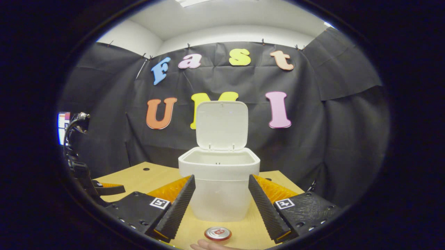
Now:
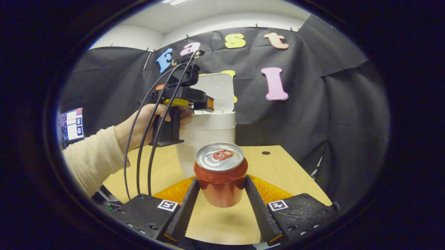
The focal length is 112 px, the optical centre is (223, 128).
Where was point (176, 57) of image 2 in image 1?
[173, 68]
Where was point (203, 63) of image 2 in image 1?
[203, 80]
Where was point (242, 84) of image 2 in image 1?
hidden
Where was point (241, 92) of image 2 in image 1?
hidden
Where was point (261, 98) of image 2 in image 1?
[264, 126]
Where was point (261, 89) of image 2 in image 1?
[264, 115]
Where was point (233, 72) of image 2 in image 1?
[236, 94]
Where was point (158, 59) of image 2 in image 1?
[153, 69]
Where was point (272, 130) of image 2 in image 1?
[272, 156]
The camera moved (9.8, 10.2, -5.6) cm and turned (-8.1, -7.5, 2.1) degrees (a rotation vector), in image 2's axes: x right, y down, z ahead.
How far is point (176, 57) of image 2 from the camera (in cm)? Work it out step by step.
Same point in image 1: (173, 68)
Lens distortion: too large to triangulate
Depth ~ 84.6 cm
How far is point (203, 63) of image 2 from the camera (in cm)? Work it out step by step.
Same point in image 1: (203, 80)
Lens distortion: too large to triangulate
Depth ~ 79.3 cm
